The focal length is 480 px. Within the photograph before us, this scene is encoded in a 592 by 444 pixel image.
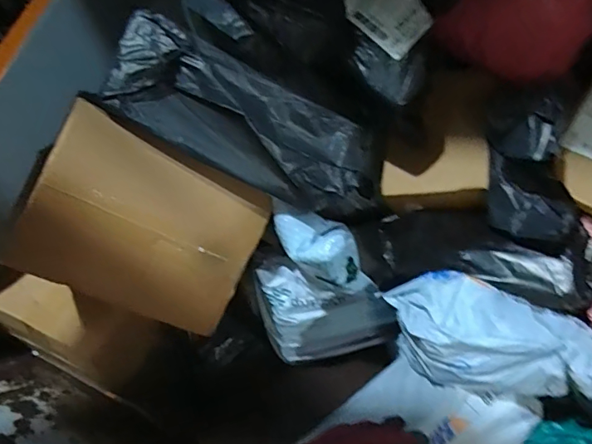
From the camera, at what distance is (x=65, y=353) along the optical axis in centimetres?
63.9

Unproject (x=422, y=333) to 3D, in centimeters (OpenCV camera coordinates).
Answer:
(13.6, 12.0, 51.5)

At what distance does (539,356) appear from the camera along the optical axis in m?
0.487

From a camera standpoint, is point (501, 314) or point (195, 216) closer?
point (501, 314)

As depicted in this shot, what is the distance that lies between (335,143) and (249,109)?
0.105 meters

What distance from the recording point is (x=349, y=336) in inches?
29.79

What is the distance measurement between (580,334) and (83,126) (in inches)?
22.46

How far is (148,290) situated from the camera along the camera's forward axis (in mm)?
568

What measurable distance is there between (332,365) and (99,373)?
347 millimetres

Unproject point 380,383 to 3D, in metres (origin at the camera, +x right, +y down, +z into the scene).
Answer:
(0.118, 0.225, 0.663)

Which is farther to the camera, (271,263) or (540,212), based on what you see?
(271,263)

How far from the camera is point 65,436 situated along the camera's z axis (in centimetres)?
59.3

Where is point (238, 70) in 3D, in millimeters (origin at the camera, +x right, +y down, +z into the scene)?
(-64, -167, 533)

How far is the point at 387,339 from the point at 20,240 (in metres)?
0.556

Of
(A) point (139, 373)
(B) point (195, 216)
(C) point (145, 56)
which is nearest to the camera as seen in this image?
(C) point (145, 56)

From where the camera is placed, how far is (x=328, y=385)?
74.1 centimetres

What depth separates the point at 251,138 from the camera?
21.07 inches

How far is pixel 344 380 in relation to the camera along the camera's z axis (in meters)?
0.746

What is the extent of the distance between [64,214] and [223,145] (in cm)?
19.0

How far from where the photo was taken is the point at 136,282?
0.562m

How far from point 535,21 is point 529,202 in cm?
22.8

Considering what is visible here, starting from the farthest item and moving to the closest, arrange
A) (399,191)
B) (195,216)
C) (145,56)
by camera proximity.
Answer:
(399,191) → (195,216) → (145,56)

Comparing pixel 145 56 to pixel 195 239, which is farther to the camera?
pixel 195 239
